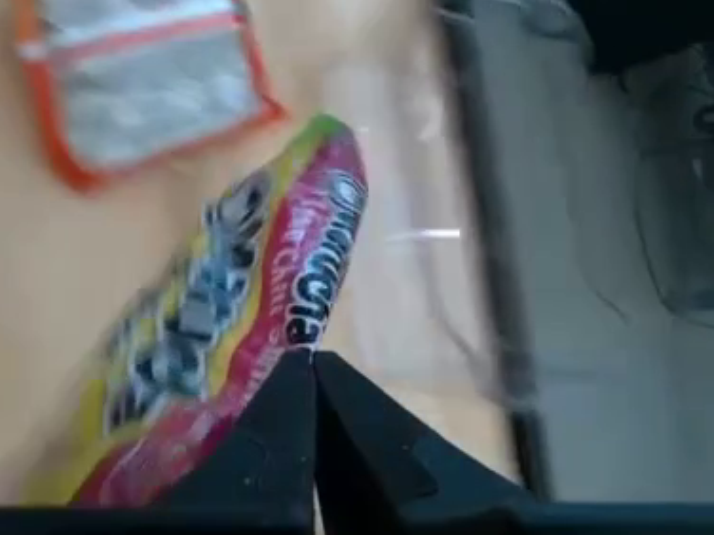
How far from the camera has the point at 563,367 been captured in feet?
6.92

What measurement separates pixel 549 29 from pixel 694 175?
3.339ft

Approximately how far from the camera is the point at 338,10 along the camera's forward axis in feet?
1.48

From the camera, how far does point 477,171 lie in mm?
518

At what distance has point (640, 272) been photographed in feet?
8.24

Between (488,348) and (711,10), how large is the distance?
6.832 ft

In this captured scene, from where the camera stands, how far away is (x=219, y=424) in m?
0.11

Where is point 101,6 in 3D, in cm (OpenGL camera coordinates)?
(-12.2, 12.5, -27.7)

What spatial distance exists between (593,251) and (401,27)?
1.98 meters

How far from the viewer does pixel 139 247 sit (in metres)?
0.32

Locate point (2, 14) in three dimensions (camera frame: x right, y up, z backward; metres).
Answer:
(-0.180, 0.130, -0.288)

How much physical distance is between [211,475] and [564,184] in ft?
7.59

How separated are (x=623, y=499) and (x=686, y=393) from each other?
2.005 ft

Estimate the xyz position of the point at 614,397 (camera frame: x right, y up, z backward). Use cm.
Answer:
(87.4, -45.1, -228.7)

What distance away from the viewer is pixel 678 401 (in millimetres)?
2580

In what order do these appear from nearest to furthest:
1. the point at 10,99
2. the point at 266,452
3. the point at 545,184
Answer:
the point at 266,452
the point at 10,99
the point at 545,184

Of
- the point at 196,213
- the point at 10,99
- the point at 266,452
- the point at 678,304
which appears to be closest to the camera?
the point at 266,452

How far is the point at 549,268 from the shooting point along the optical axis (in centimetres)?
212.2

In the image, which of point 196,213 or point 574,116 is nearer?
point 196,213

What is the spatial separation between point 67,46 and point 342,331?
23.7cm

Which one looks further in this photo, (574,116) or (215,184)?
(574,116)

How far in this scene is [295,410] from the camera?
3.13 inches

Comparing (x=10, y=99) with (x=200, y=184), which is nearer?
(x=10, y=99)
